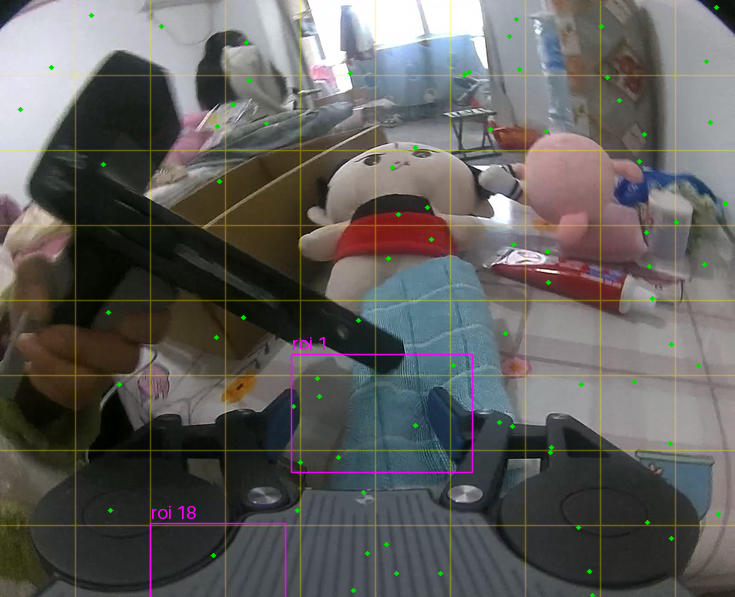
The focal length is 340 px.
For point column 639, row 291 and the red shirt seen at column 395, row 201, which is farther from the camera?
the red shirt seen at column 395, row 201
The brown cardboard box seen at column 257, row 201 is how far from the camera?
approximately 29 cm
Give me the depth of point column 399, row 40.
approximately 302 cm
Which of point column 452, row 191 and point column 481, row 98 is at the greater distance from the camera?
point column 481, row 98
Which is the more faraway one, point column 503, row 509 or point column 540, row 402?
point column 540, row 402
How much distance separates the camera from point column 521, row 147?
approximately 193 cm
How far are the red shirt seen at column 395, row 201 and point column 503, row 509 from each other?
approximately 24 cm
